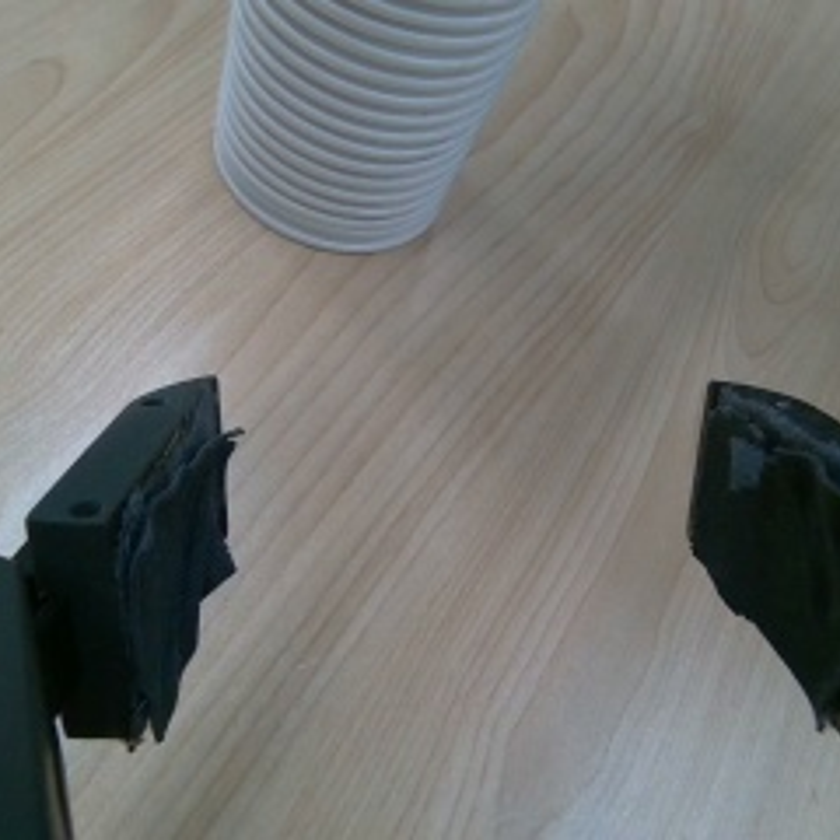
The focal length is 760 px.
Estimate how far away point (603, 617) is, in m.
0.192
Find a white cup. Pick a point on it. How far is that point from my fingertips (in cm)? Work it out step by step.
Where the fingertips would meet: pixel (452, 433), depth ≈ 11.2 cm
White cup: pixel (362, 82), depth ≈ 17.2 cm
Forward = object depth − fingertip depth = 17.2 − 11.2 = 6.0 cm
Right of the fingertips ≈ -1.5 cm
Down from the fingertips ≈ -7.8 cm
Total distance = √(forward² + right² + down²) = √(6.0² + (-1.5)² + (-7.8)²) = 10.0 cm
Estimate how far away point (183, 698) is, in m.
0.157
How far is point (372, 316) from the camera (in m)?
0.214
